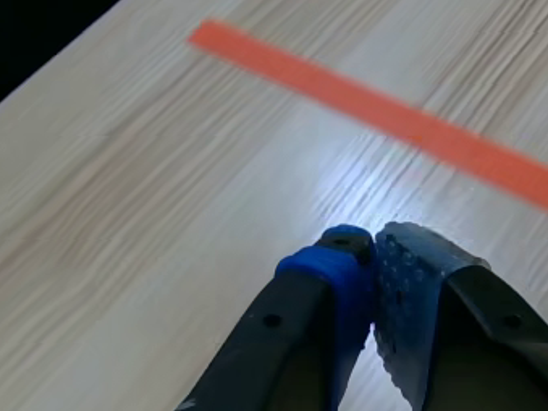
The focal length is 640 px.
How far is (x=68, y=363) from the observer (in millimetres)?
264

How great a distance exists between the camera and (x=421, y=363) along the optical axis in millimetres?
101

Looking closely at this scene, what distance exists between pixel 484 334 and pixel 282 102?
243 millimetres

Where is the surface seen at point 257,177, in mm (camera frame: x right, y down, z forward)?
(-7, -13, 293)

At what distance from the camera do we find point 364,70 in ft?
1.028

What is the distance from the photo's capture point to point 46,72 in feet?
1.224

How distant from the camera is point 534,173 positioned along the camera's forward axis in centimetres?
25.8

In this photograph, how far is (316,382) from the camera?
3.74 inches

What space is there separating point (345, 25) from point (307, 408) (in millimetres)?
274

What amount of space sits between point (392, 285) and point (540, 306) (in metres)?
0.141

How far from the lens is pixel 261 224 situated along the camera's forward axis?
0.913ft

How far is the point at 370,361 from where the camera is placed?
0.761ft

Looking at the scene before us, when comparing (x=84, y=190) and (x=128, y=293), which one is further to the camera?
(x=84, y=190)

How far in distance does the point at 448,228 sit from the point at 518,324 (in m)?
0.174

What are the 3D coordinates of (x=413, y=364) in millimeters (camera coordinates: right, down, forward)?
(23, 27, 104)

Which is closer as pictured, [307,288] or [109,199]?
[307,288]

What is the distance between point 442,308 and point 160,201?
220mm

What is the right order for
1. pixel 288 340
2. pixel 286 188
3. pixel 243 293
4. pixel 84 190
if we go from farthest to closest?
pixel 84 190, pixel 286 188, pixel 243 293, pixel 288 340

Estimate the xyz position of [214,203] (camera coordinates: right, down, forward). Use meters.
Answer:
(-0.027, -0.001, 0.291)

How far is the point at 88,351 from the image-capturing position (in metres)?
0.265

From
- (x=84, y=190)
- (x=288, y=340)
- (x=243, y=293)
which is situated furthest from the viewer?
(x=84, y=190)

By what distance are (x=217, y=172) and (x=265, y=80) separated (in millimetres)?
59

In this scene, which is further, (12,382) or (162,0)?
(162,0)
